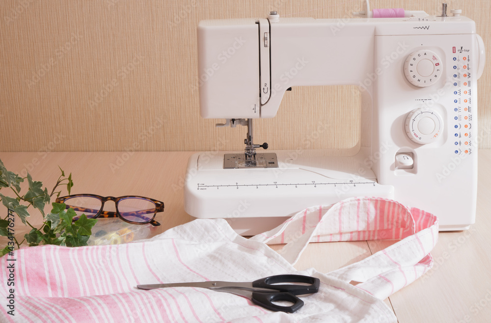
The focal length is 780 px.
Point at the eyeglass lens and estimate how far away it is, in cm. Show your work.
Pixel: (84, 205)
Opposite edges: (63, 202), (100, 207)
Size in pixels = √((100 − 63)² + (207 − 202)²) = 37 px
Physical size ≈ 5.0 cm
Depth = focal length × physical size ÷ size in pixels = 780 × 5.0 ÷ 37 = 105.4 cm
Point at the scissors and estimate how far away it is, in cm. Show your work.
Pixel: (260, 289)
Opposite edges: (136, 286), (317, 290)
Size in pixels = √((317 − 136)² + (290 − 286)²) = 181 px
Physical size ≈ 19.4 cm
Depth = focal length × physical size ÷ size in pixels = 780 × 19.4 ÷ 181 = 83.6 cm
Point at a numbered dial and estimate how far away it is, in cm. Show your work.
Pixel: (423, 68)
Opposite edges: (405, 74), (441, 62)
Size in pixels = √((441 − 405)² + (74 − 62)²) = 38 px
Physical size ≈ 4.8 cm
Depth = focal length × physical size ÷ size in pixels = 780 × 4.8 ÷ 38 = 98.5 cm
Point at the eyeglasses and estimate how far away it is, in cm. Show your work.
Pixel: (122, 207)
Opposite edges: (56, 201), (162, 211)
Size in pixels = √((162 − 56)² + (211 − 201)²) = 106 px
Physical size ≈ 13.9 cm
Depth = focal length × physical size ÷ size in pixels = 780 × 13.9 ÷ 106 = 102.3 cm
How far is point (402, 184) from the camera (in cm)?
102.2
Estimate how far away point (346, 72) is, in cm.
101.1
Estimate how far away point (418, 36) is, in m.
0.998
